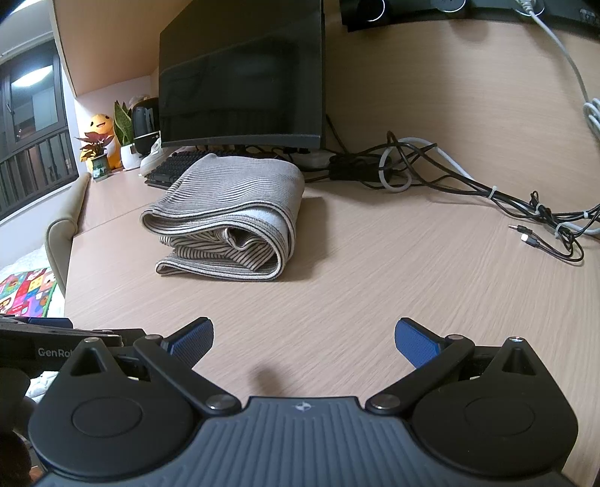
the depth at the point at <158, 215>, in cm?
I'd say 24.5 cm.
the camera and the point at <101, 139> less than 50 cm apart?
nope
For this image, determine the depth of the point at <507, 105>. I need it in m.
Maybe 0.281 m.
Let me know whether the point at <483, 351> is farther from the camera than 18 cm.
nope
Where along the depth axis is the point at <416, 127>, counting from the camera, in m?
The depth is 0.414 m.
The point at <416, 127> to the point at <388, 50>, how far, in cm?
15.1 cm
